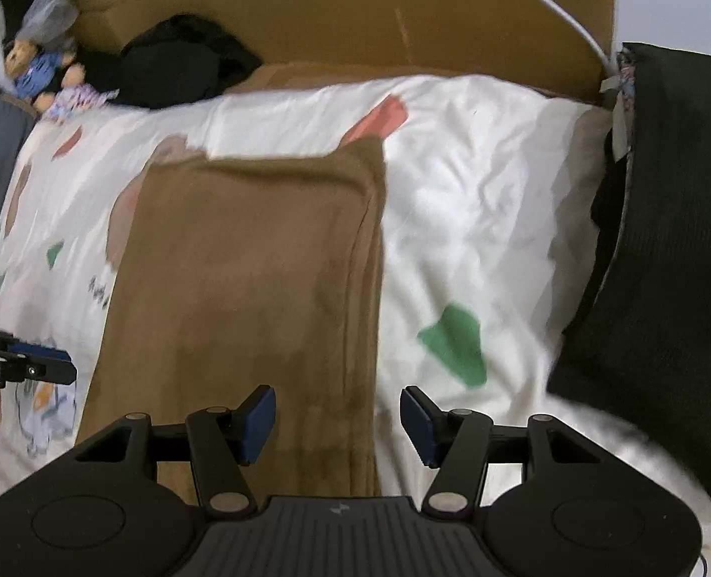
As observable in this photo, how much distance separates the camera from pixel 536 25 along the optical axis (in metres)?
0.269

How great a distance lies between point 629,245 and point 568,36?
269 mm

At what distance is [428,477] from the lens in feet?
0.624

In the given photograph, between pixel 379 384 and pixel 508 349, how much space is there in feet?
0.276

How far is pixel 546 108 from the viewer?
0.918ft

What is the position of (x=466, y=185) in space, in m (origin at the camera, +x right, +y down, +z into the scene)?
(0.089, -0.083, 0.282)

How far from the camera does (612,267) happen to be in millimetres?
145

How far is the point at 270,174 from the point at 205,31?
0.420m

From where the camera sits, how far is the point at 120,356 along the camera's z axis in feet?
0.920

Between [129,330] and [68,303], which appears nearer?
[129,330]

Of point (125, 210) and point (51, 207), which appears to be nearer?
point (125, 210)

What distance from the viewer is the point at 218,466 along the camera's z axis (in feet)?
0.212

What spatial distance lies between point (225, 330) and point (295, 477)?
0.387 feet

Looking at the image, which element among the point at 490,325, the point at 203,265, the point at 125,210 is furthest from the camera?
the point at 125,210

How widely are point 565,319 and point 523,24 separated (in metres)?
0.294

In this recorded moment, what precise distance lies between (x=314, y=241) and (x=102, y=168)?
47.9 centimetres

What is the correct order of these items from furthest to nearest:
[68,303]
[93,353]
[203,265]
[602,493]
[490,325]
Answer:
[68,303] > [93,353] > [203,265] > [490,325] > [602,493]

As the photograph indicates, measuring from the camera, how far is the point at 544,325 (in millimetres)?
217

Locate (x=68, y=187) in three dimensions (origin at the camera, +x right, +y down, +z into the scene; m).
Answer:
(-0.492, -0.185, 0.488)

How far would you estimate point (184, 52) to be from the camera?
1.570ft

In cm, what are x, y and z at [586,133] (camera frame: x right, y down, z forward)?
(20.4, -13.9, 26.3)

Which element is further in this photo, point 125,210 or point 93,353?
point 125,210

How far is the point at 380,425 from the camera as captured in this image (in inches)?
8.43
